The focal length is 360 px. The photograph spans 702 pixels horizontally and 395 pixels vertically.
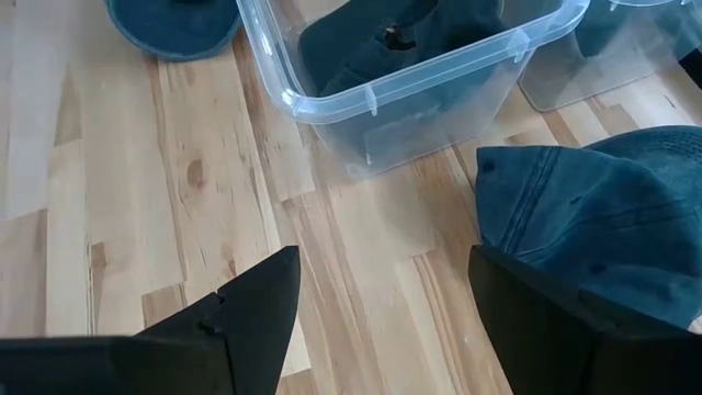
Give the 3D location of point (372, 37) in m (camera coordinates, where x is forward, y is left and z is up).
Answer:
(0.349, -0.015, 0.157)

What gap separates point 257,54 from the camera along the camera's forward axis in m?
0.199

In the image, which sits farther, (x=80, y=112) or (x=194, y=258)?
(x=80, y=112)

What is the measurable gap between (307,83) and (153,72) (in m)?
0.189

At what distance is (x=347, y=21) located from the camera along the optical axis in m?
0.370

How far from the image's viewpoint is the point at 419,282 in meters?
0.292

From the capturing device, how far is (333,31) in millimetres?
370

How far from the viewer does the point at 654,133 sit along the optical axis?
0.913 feet

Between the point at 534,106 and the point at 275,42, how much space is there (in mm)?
248

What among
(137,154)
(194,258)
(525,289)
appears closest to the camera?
(525,289)

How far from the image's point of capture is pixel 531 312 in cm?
7.5

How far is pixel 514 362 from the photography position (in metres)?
0.082

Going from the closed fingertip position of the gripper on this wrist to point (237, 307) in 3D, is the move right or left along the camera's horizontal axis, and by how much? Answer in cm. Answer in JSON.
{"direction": "left", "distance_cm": 3.3}

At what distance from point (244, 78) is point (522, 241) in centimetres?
31.8

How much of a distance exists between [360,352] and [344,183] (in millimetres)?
145

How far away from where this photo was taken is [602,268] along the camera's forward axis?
246 mm

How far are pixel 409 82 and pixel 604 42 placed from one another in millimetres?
162

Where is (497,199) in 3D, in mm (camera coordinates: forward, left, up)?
(251, -99, -1)

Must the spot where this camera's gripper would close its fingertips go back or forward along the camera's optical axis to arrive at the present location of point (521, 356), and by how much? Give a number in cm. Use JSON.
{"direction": "back", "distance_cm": 3.0}

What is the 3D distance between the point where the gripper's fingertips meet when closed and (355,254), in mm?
199

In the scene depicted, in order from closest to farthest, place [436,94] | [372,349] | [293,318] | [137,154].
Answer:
1. [293,318]
2. [436,94]
3. [372,349]
4. [137,154]

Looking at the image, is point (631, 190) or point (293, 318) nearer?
point (293, 318)

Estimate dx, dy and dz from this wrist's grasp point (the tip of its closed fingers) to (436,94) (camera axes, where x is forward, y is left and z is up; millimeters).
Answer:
(107, -37, 81)

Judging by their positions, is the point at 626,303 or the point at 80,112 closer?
the point at 626,303

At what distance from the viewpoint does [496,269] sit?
0.088 metres

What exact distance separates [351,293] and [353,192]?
9.0cm

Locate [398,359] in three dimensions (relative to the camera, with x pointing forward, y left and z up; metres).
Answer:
(0.274, -0.032, -0.125)
